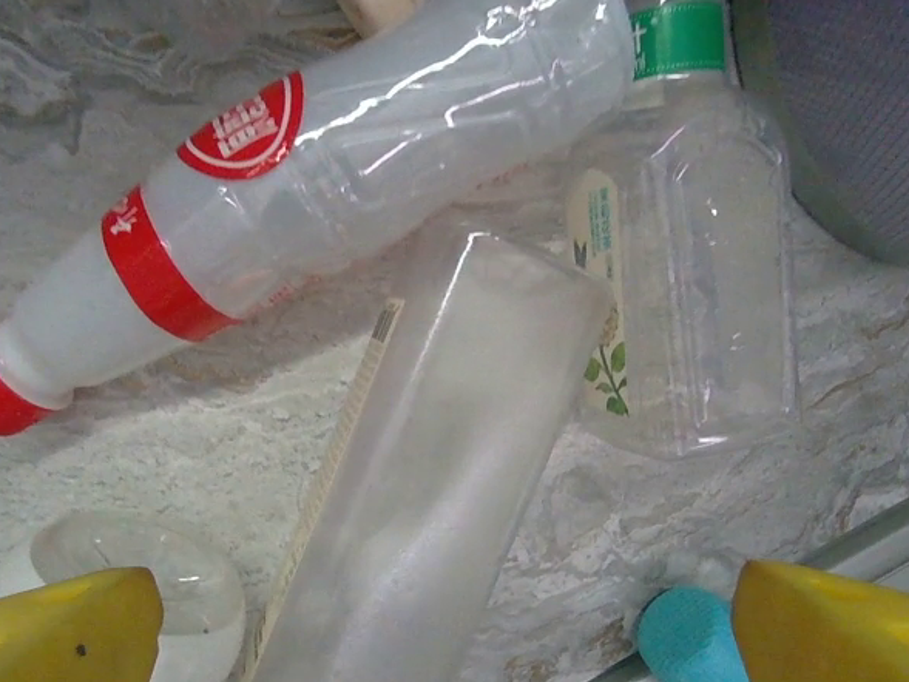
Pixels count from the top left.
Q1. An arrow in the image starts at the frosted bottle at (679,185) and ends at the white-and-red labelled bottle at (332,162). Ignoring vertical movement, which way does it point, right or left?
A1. Left

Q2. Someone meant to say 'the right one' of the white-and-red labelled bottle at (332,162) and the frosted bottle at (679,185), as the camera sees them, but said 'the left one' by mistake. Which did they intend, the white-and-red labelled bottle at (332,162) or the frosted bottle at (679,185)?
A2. The frosted bottle

